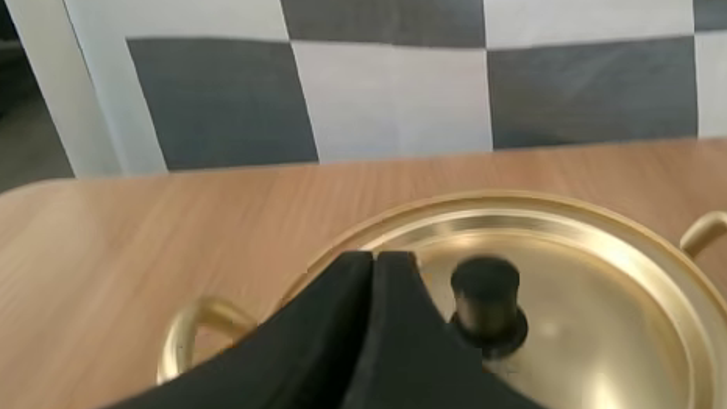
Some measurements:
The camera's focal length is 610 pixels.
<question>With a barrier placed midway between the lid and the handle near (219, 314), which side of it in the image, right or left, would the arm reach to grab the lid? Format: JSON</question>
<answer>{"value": "right"}</answer>
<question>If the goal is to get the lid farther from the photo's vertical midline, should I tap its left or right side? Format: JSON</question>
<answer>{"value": "left"}</answer>
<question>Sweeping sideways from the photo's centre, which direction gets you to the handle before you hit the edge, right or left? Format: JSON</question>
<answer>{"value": "left"}</answer>
